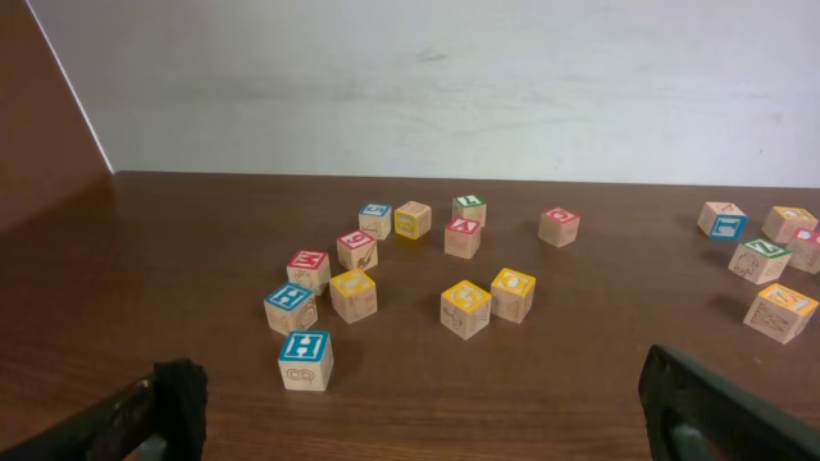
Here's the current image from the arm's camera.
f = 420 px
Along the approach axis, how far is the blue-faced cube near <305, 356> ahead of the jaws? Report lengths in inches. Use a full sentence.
The fingertips would draw even with the blue-faced cube near <305, 356> after a forward move of 5.7 in.
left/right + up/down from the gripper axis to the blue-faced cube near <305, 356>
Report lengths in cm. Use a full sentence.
In the tool frame, pointing the fingers straight at the blue-faced cube near <305, 356> calls for a shift of 7.1 cm to the left and 12.9 cm down.
